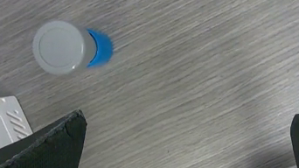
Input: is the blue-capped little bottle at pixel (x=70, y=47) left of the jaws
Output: Yes
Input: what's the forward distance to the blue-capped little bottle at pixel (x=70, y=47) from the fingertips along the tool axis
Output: 0.060 m
